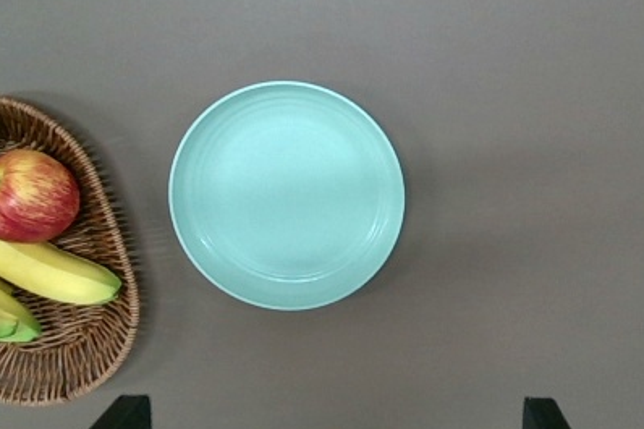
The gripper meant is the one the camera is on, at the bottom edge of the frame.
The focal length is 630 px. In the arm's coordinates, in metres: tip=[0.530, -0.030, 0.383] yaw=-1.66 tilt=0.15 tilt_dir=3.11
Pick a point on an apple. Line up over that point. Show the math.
Apple: pixel (23, 199)
Spot straight below the gripper: (362, 143)
Offset right in the image ≈ -0.254 m
Offset up in the image ≈ -0.024 m
Image right, in the arm's axes = (cos(yaw), sin(yaw)) = (cos(-1.66), sin(-1.66)) = (-0.089, -0.996)
Image up, in the arm's axes = (-sin(yaw), cos(yaw)) = (0.996, -0.089)
Move = offset right × image right + offset up × image up = -0.254 × (-0.089, -0.996) + (-0.024) × (0.996, -0.089) = (-0.001, 0.255) m
New position = tip + move = (0.530, -0.030) + (-0.001, 0.255) = (0.529, 0.225) m
Distance to move = √((-0.001)² + 0.255²) = 0.255 m
Lined up to begin with (within 0.02 m)? 0.255 ≥ 0.02, so no
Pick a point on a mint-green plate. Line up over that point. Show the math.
Mint-green plate: pixel (285, 182)
Spot straight below the gripper: (362, 143)
Offset right in the image ≈ -0.066 m
Offset up in the image ≈ -0.032 m
Image right, in the arm's axes = (cos(yaw), sin(yaw)) = (cos(-1.66), sin(-1.66)) = (-0.089, -0.996)
Image up, in the arm's axes = (-sin(yaw), cos(yaw)) = (0.996, -0.089)
Move = offset right × image right + offset up × image up = -0.066 × (-0.089, -0.996) + (-0.032) × (0.996, -0.089) = (-0.026, 0.069) m
New position = tip + move = (0.530, -0.030) + (-0.026, 0.069) = (0.504, 0.039) m
Distance to move = √((-0.026)² + 0.069²) = 0.074 m
Lined up to begin with (within 0.02 m)? 0.074 ≥ 0.02, so no
